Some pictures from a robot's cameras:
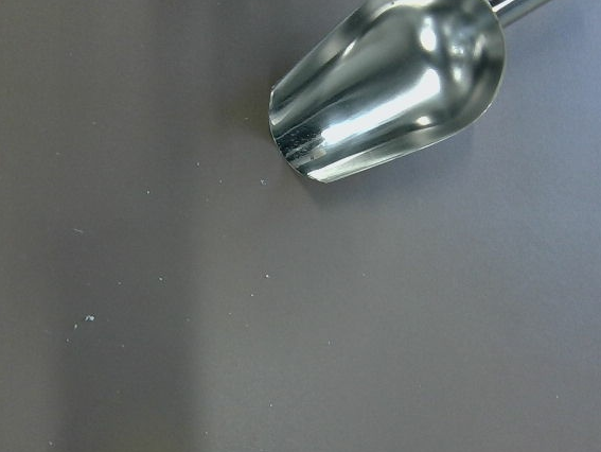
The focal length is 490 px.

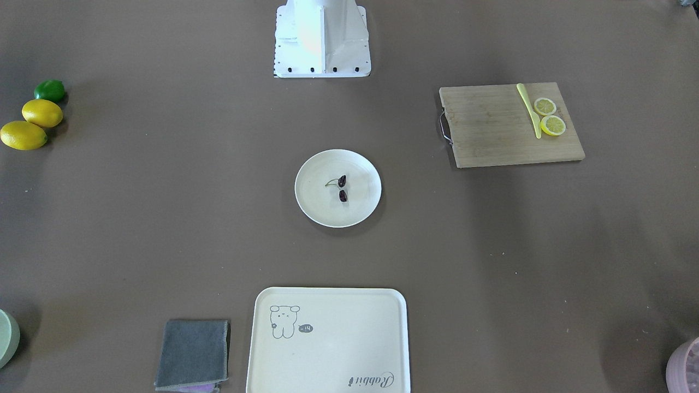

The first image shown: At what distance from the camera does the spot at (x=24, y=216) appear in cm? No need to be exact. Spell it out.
Thirty-one centimetres
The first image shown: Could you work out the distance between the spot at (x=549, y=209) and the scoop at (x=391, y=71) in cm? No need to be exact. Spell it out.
Fifteen centimetres
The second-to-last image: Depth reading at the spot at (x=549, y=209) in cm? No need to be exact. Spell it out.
Thirty-four centimetres
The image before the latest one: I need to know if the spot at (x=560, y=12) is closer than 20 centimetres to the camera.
No
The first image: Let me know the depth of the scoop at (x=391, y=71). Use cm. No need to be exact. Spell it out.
Thirty centimetres
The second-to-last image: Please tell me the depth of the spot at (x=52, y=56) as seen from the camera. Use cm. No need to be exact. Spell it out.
Thirty-one centimetres
